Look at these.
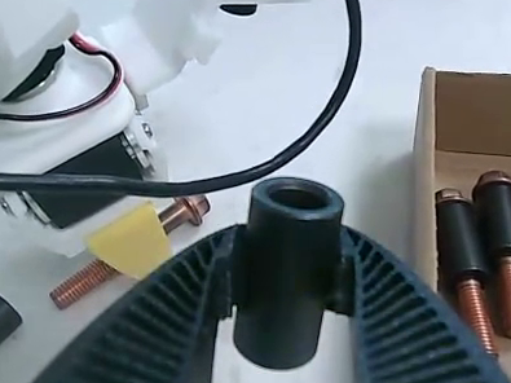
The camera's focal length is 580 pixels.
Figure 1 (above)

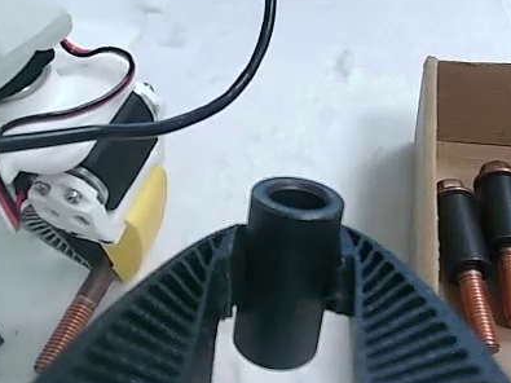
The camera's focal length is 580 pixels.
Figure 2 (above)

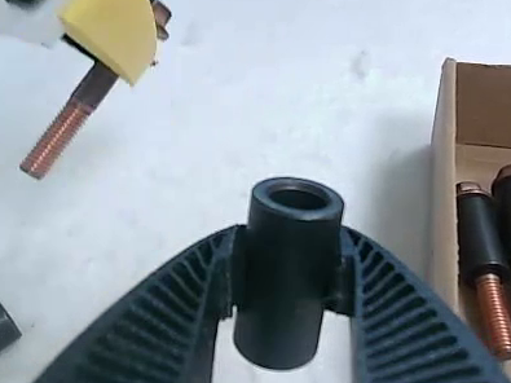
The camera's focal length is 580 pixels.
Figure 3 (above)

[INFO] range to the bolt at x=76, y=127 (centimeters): 20.5
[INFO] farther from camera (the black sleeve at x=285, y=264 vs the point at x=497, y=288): point at x=497, y=288
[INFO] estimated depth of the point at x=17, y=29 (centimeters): 14.3
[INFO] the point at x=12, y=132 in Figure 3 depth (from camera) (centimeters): 34.6
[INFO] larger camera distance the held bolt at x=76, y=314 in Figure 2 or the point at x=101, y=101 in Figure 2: held bolt at x=76, y=314 in Figure 2
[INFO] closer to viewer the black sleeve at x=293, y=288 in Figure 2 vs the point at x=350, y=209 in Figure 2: black sleeve at x=293, y=288 in Figure 2
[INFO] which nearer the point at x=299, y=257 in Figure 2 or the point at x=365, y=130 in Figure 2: point at x=299, y=257 in Figure 2
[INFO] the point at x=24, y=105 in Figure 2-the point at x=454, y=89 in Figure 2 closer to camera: point at x=24, y=105 in Figure 2
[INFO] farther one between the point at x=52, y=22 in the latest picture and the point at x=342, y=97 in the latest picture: point at x=342, y=97 in the latest picture
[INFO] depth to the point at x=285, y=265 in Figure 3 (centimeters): 12.5
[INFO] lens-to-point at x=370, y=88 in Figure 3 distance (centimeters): 34.7
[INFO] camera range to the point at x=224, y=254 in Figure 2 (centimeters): 12.3
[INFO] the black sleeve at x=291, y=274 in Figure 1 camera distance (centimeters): 12.6
